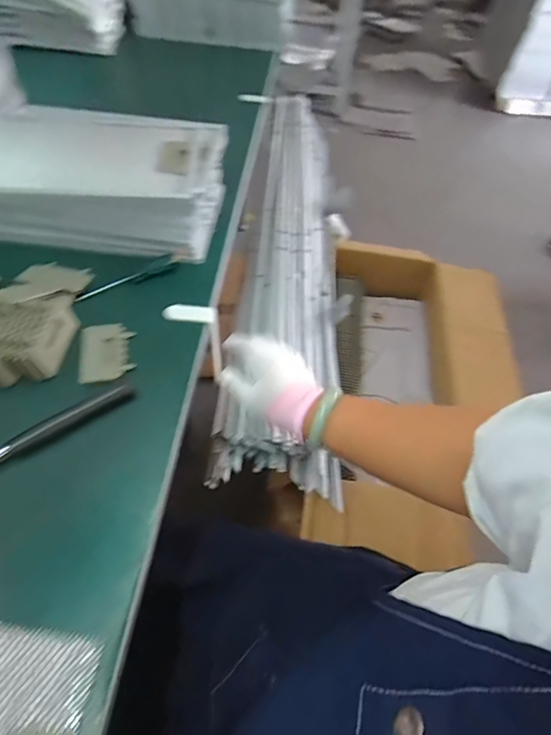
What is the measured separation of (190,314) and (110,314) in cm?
11.2

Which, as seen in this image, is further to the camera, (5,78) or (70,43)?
(70,43)

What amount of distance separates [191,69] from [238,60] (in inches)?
6.20

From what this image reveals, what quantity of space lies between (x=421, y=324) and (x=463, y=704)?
88.8 centimetres

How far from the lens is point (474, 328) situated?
826 mm

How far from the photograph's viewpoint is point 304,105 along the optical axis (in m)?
1.145

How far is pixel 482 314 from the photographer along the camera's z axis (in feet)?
2.793

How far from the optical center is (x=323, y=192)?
3.340 ft

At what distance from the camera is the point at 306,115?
113.8 centimetres

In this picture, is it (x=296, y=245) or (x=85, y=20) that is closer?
(x=296, y=245)

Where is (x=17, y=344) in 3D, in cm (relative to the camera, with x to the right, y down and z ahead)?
(-27.5, -2.4, 45.1)

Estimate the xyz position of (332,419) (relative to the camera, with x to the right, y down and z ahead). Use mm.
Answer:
(59, 54, 442)

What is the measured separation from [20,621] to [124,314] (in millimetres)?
363

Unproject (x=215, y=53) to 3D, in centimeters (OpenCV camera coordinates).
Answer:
(-16.6, -86.2, 116.1)

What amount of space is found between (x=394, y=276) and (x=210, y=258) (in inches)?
21.45

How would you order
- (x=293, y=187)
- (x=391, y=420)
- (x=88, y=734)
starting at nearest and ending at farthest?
(x=88, y=734), (x=391, y=420), (x=293, y=187)

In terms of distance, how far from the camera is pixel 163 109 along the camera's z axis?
4.236 ft

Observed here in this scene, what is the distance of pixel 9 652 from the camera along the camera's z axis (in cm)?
32.7

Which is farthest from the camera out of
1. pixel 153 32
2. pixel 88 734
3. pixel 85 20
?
pixel 153 32

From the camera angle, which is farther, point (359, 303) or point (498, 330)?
point (359, 303)

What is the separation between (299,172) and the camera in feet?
3.230

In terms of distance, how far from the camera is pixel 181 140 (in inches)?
24.95

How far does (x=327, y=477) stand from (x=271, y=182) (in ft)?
2.194
